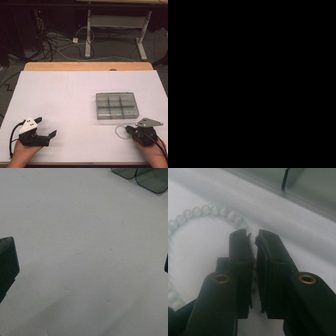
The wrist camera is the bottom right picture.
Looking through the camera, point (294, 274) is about 7.4 centimetres away.
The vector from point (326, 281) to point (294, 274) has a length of 4.6 centimetres.
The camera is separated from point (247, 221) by 12.5 centimetres.
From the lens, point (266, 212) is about 12.9 centimetres away.
